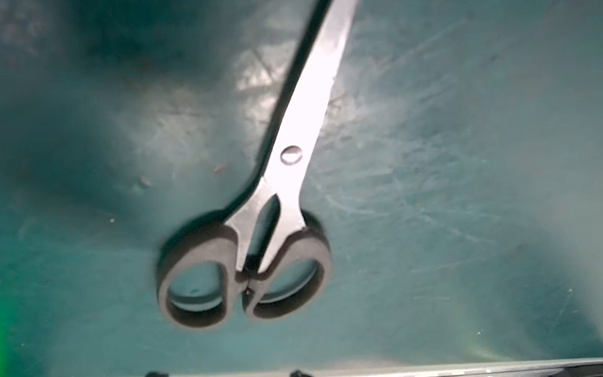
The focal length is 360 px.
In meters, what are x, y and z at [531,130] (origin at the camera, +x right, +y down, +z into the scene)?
(0.060, -0.015, 0.112)

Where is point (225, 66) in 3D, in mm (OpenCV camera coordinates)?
(-15, -23, 69)

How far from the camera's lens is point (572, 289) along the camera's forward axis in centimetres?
22.5

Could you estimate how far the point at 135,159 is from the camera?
78 millimetres

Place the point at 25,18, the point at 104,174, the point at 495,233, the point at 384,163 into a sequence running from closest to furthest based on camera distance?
the point at 25,18 < the point at 104,174 < the point at 384,163 < the point at 495,233

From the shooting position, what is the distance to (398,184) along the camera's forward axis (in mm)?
113

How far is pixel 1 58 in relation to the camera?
54 mm

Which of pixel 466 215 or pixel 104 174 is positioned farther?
pixel 466 215

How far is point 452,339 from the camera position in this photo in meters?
0.24

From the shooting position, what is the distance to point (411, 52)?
0.266 feet

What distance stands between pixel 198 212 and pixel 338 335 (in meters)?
0.12

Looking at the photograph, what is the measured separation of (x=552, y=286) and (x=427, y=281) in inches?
3.37

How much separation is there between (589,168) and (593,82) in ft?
0.13

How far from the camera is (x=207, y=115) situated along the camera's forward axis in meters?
0.07

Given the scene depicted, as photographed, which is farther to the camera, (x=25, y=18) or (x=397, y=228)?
(x=397, y=228)

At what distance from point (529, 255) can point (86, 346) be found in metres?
0.19

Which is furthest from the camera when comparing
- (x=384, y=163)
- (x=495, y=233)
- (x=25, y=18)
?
(x=495, y=233)

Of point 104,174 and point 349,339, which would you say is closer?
point 104,174

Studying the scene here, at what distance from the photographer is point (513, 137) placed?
0.11 meters

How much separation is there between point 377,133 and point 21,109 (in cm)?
8.0

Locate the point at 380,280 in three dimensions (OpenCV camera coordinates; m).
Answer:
(0.031, 0.036, 0.157)

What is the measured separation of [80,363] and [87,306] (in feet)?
0.17

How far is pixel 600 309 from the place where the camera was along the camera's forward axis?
27.1 centimetres
